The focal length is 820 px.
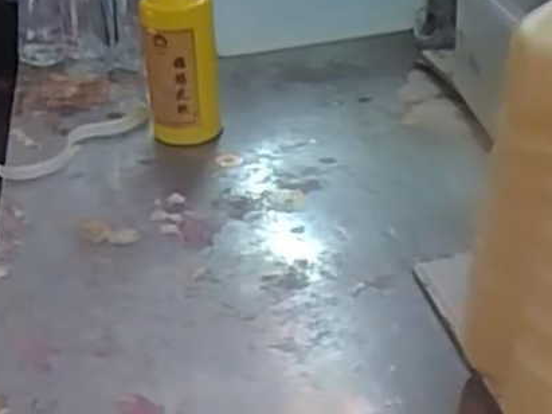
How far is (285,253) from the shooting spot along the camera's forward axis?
0.731 meters

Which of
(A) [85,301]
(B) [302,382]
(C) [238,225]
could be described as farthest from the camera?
(C) [238,225]

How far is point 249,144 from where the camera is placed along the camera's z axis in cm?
90.4

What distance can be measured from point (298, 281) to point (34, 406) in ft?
0.788

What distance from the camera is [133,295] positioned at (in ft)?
2.220

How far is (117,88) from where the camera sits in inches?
40.24

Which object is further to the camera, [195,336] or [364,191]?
[364,191]

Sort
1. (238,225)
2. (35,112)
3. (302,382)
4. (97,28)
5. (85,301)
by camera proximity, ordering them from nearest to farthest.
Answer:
(302,382) < (85,301) < (238,225) < (35,112) < (97,28)

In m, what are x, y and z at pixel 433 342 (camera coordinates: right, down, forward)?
(0.119, 0.103, 0.642)

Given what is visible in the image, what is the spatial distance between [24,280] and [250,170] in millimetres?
268

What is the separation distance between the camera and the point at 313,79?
1047 millimetres

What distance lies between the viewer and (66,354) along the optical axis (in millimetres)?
618

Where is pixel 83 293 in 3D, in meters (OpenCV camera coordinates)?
(-0.160, 0.072, 0.679)

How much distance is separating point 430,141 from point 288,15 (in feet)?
0.971

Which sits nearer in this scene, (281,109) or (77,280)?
(77,280)

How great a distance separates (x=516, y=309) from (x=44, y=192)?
1.870 ft

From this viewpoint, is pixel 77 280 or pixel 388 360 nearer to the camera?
pixel 388 360

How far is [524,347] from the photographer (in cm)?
36.2

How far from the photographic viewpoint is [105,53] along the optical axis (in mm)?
1070

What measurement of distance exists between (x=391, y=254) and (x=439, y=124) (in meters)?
0.289

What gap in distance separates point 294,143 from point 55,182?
26.0cm

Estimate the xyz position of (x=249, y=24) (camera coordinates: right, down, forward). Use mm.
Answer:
(-37, -249, 1116)

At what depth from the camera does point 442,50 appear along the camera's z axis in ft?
3.347
